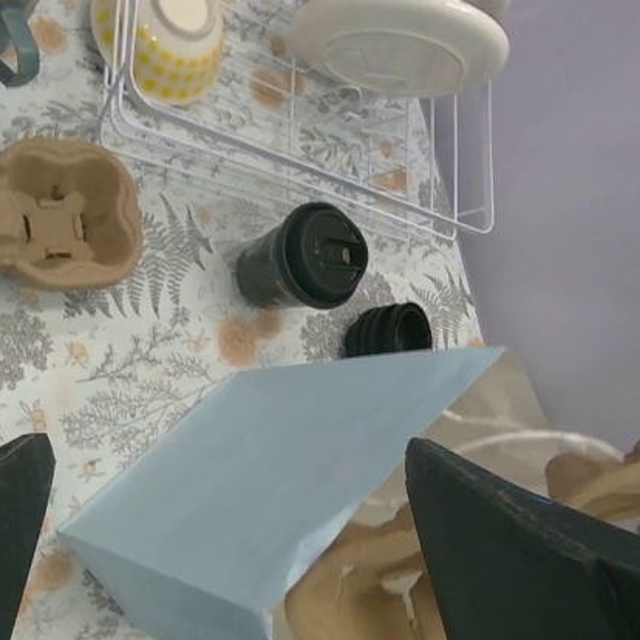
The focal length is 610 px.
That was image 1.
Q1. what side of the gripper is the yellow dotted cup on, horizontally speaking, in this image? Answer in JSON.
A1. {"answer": "left"}

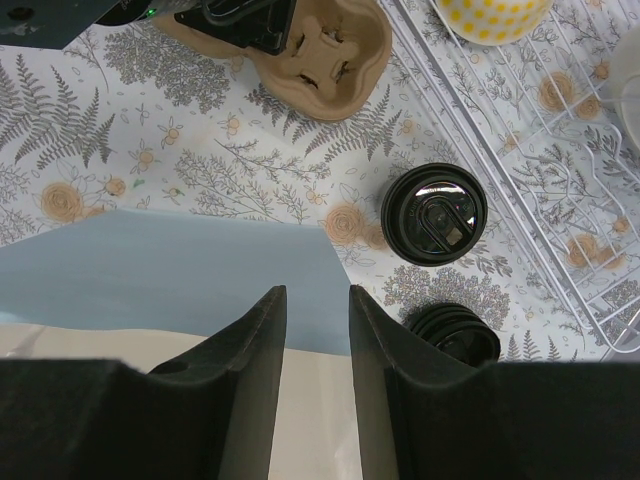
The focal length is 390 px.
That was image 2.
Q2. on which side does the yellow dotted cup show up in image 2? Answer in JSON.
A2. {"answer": "right"}

